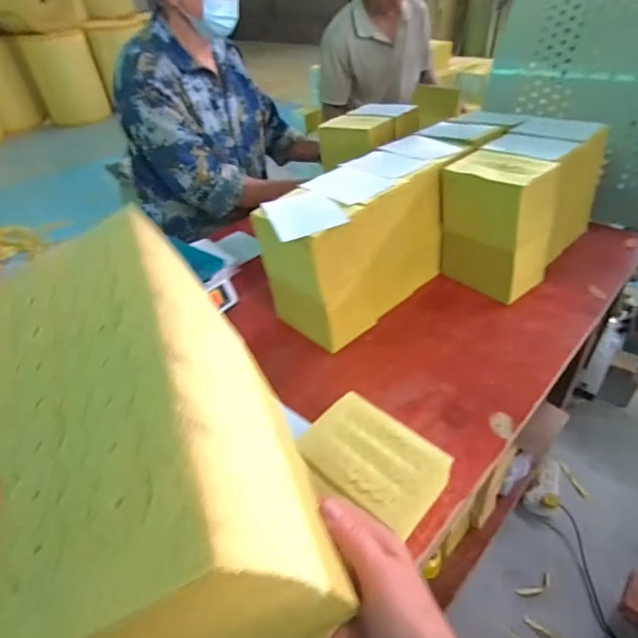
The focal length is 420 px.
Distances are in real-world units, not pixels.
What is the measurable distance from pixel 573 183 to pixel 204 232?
873mm

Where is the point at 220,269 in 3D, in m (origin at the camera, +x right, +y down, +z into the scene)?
(-0.194, -0.098, 0.828)

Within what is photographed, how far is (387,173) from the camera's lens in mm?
751

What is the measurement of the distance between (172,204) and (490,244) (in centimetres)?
80.1

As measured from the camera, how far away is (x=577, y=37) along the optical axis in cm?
93.3

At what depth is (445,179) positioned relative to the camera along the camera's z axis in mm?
772

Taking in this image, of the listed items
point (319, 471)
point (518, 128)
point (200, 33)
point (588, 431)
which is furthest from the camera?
point (588, 431)

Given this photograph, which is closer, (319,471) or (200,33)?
(319,471)

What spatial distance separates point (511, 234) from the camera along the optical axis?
72.1 centimetres

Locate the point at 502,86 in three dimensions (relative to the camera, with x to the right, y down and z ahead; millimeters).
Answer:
(460, -580, 1048)

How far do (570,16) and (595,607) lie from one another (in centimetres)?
148.7

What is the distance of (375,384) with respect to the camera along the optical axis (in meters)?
0.69

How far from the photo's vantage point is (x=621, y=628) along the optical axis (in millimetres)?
1084

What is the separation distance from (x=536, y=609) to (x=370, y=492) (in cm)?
105.6

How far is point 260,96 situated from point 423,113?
0.52 m

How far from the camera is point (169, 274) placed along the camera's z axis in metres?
0.22

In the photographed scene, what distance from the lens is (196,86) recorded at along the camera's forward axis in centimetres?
101.7

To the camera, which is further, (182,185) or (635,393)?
(635,393)

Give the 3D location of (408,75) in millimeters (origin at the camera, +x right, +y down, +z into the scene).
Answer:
(312, -849, 1465)

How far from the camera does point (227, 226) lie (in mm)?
1128

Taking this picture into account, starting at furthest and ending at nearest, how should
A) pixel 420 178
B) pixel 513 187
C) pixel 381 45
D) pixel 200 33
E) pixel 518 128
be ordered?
pixel 381 45, pixel 200 33, pixel 518 128, pixel 420 178, pixel 513 187

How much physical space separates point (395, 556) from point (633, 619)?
1152 millimetres

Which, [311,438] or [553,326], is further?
[553,326]
